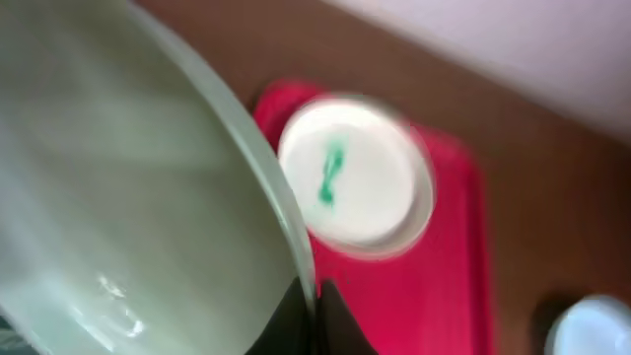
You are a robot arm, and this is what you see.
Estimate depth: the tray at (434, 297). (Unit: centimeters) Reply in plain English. 34.1 cm or so.
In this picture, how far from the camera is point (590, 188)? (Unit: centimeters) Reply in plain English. Close to 52.1 cm.
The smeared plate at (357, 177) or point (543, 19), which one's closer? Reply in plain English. The smeared plate at (357, 177), by the look of it.
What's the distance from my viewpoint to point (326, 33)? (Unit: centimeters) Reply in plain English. That's 47.2 cm.
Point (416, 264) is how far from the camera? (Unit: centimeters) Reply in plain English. I'd estimate 35.1 cm.
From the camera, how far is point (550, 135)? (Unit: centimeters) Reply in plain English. I'd estimate 55.1 cm.
